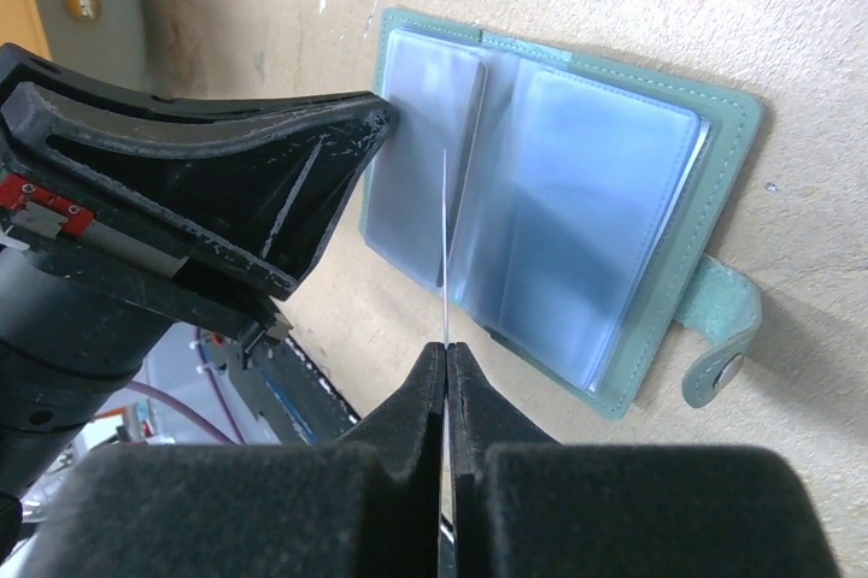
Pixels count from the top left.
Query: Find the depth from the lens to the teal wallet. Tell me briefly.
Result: The depth of the teal wallet is 16.3 cm.
